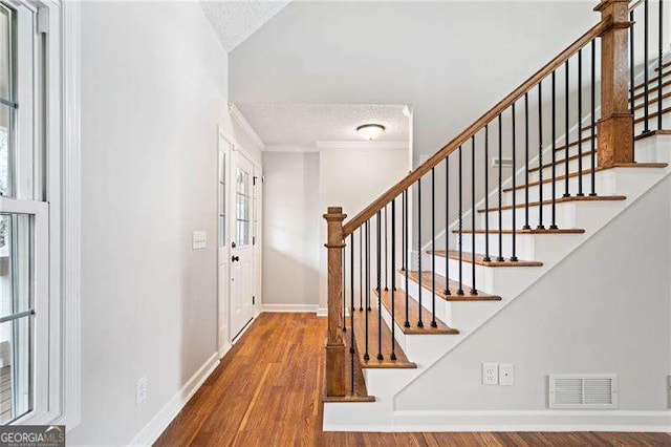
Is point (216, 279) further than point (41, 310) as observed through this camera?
Yes

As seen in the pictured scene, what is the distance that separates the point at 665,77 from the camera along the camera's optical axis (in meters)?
3.02

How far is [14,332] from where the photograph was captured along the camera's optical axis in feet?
4.01

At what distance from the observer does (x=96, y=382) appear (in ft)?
5.11

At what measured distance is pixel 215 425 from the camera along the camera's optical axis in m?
2.17

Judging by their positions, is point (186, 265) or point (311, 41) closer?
point (186, 265)

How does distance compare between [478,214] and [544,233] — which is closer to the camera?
[544,233]

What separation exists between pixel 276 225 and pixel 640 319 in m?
4.07

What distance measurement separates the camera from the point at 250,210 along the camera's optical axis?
4605 millimetres

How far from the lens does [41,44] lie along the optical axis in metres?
1.31

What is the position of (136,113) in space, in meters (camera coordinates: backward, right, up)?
(-1.89, -1.02, 0.56)

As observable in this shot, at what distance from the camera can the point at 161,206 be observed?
2.15 meters

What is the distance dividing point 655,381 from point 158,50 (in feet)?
11.3

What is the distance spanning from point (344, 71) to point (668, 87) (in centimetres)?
243

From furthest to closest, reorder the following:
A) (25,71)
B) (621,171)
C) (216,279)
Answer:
(216,279) > (621,171) > (25,71)

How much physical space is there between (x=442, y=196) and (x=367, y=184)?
60.5 inches

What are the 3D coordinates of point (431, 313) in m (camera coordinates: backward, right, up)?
(-2.44, 0.64, -0.59)

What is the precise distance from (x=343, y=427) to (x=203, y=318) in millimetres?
1363

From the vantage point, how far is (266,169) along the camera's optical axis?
5180 mm

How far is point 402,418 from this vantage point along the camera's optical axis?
211 cm

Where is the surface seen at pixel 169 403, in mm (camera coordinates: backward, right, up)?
(-2221, -1005, -1087)

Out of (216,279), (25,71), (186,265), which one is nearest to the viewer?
(25,71)

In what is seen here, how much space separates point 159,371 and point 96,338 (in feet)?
2.27
